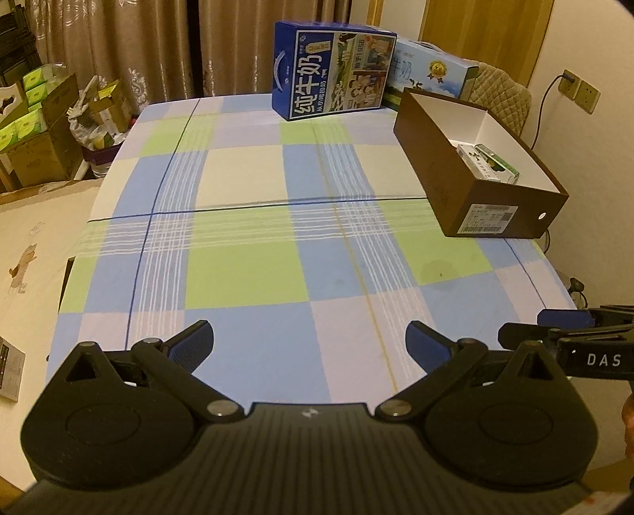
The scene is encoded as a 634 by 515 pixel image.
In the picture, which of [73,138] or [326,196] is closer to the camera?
[326,196]

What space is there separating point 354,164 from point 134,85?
5.183ft

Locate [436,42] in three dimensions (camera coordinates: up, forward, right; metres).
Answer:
(0.616, 0.654, 0.371)

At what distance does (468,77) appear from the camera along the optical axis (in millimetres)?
558

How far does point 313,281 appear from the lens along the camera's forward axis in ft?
1.200

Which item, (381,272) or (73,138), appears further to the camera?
(73,138)

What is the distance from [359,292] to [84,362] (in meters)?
0.321

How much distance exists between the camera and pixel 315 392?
0.276 metres

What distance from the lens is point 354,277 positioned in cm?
37.5

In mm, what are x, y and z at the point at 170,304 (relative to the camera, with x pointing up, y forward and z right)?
(-63, 322, -166)

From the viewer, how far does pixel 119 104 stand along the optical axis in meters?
0.896

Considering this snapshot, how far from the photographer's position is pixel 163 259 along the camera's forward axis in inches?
14.36

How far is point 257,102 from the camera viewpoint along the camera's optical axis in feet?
2.244

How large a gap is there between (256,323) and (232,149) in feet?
1.200

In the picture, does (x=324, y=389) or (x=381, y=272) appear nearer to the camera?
(x=324, y=389)

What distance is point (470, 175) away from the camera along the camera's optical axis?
35.9cm

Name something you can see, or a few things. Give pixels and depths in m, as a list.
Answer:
- light blue case (431, 73): 0.594 m
- checked tablecloth (277, 237): 0.408 m
- dark blue milk carton case (331, 91): 0.615 m
- brown cardboard box (455, 185): 0.401 m

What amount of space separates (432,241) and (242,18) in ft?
4.895
